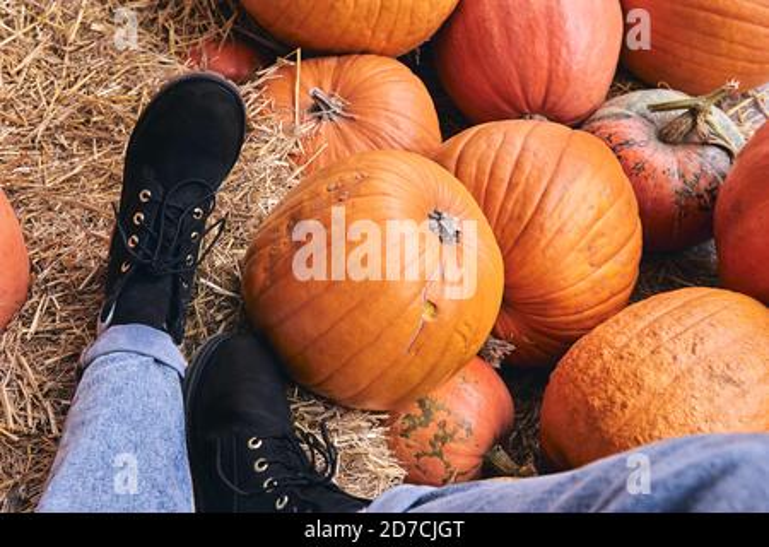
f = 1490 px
Question: The large orange pumpkin seen at (376, 279) to the black leather boot seen at (171, 200), how far in centimeters?
Answer: 25 centimeters.

Question: Tell me the distance from the viewpoint to the spot at pixel (482, 299). Answer in centimeters.
Answer: 149 centimeters.

Question: Quick sanity check: the black leather boot seen at (171, 200) more than 200 centimeters out from the camera?
Answer: No.

Question: What's the camera's distance to the spot at pixel (310, 82) in centimeters?
Answer: 177 centimeters.

Question: Tell me if the dry pumpkin stem seen at (698, 118) is nearer to the camera than 300 centimeters.
Answer: Yes.

